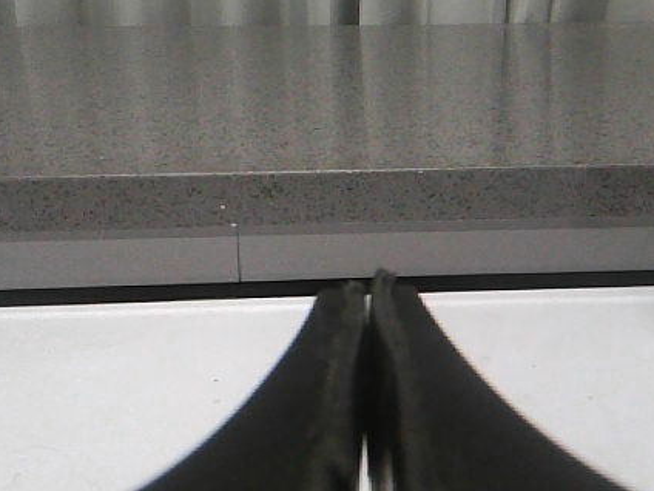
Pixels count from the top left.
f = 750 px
Q: i need the depth for the point at (593, 150)
Report lengths in millimeters. Number only.
A: 532
Q: i need the depth for the point at (387, 164)
Report lengths in millimeters. Number only.
A: 520
Q: i need the depth for the point at (412, 176)
Report lengths in millimeters. Number only.
A: 510
Q: i need the depth for the point at (23, 147)
Report lengths in millimeters. Number only.
A: 579
Q: i need the depth for the point at (171, 198)
Report lengths in millimeters. Number only.
A: 520
Q: i need the depth for the point at (330, 141)
Report lengths in millimeters. Number only.
A: 572
Q: does the camera sit more than 49 mm from the point at (386, 389)
A: Yes
